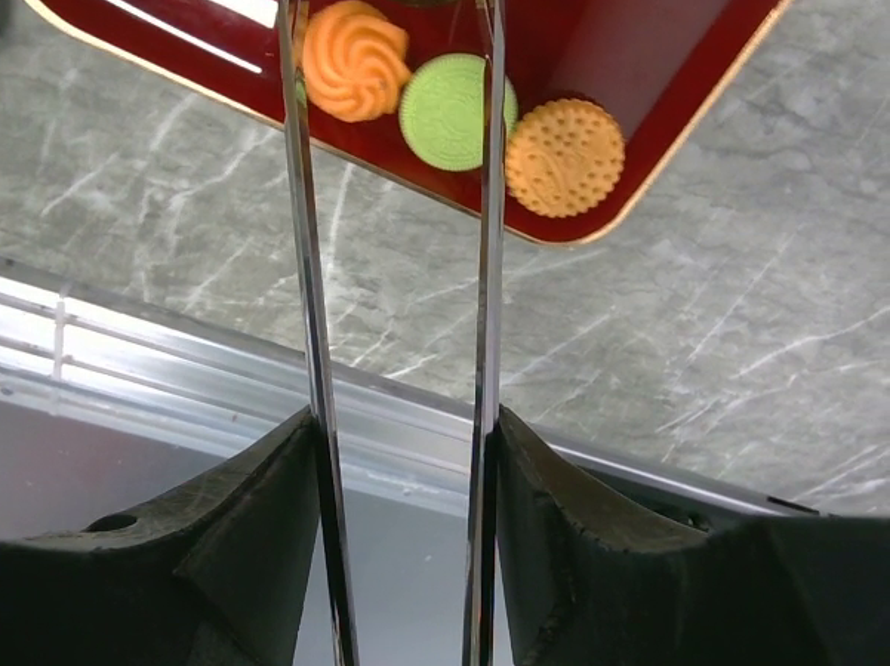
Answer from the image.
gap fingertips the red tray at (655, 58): 17 cm
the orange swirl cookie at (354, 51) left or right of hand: left
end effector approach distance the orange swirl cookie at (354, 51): 13 cm
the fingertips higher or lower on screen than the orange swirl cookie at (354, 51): lower
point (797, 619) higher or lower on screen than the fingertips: lower
